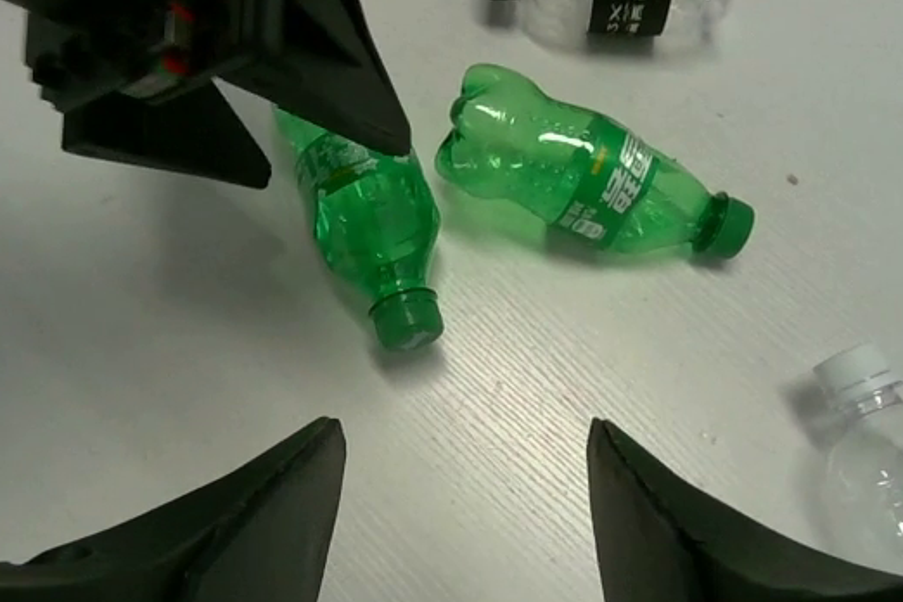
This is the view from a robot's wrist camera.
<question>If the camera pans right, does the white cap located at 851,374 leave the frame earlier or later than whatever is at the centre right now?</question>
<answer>Later</answer>
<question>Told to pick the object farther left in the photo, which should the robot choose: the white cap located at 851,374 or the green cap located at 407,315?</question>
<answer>The green cap</answer>
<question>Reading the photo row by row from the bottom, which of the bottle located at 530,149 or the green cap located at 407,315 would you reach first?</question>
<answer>The green cap</answer>
